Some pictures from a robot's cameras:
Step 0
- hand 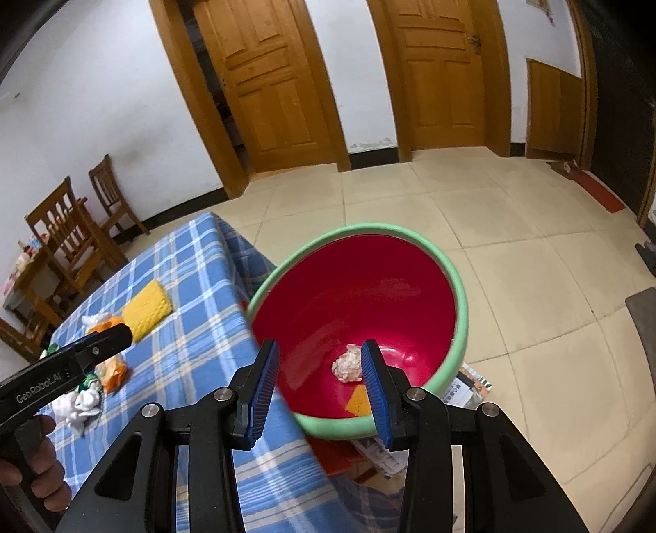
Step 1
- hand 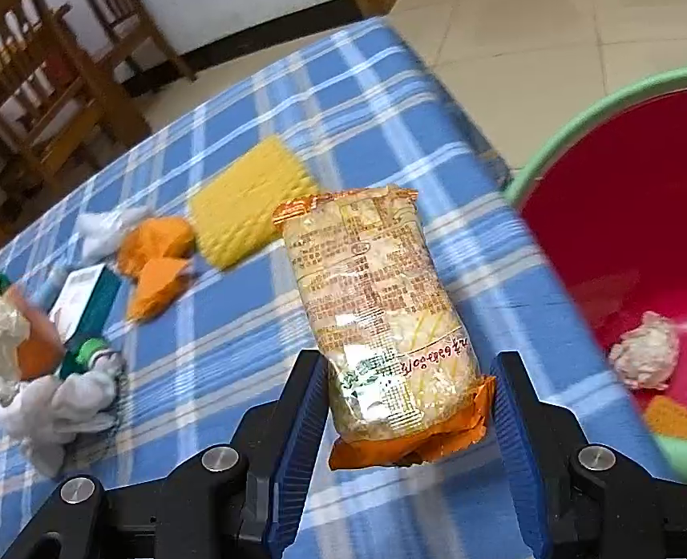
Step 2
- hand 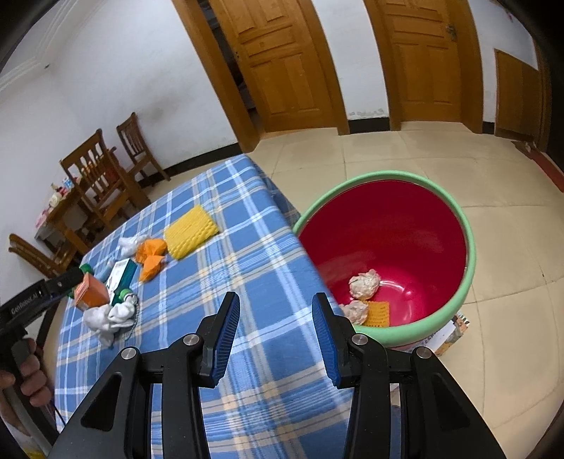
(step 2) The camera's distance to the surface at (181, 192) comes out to 43.7 centimetres.
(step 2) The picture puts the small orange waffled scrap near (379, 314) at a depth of 38.0 centimetres.
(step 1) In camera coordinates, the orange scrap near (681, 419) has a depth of 32.5 centimetres.
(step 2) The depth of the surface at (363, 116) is 142.9 centimetres.
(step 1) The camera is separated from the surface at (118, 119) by 157.2 centimetres.
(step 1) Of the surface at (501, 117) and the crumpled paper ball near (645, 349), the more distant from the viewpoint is the surface at (501, 117).
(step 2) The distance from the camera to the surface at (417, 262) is 34.9 centimetres.
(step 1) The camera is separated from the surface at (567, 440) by 8.2 centimetres.
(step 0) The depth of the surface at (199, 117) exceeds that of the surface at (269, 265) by 74.2 centimetres.
